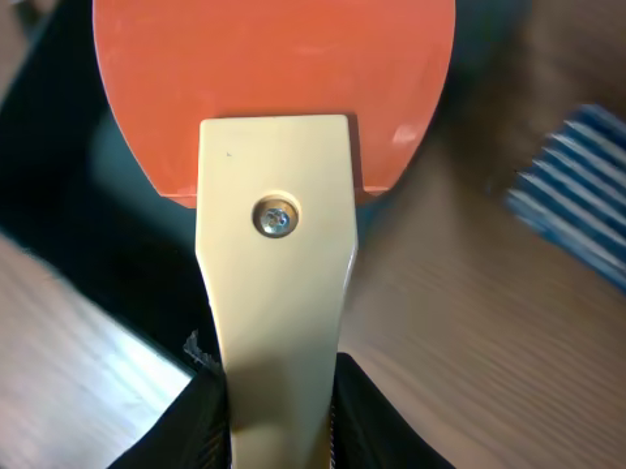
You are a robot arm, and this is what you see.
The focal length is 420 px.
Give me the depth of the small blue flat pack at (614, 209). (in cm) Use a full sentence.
The distance from the camera to the small blue flat pack at (614, 209) is 26.2 centimetres.

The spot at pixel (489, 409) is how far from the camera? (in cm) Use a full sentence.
The distance from the camera to the spot at pixel (489, 409) is 26.6 centimetres.

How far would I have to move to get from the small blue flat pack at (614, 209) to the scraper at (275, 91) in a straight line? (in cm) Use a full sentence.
The scraper at (275, 91) lies at a distance from the small blue flat pack at (614, 209) of about 26.1 centimetres.

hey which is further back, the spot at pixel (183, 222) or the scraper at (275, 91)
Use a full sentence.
Between the spot at pixel (183, 222) and the scraper at (275, 91), the greater distance from the camera belongs to the spot at pixel (183, 222).

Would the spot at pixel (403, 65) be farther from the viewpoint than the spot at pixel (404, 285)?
no

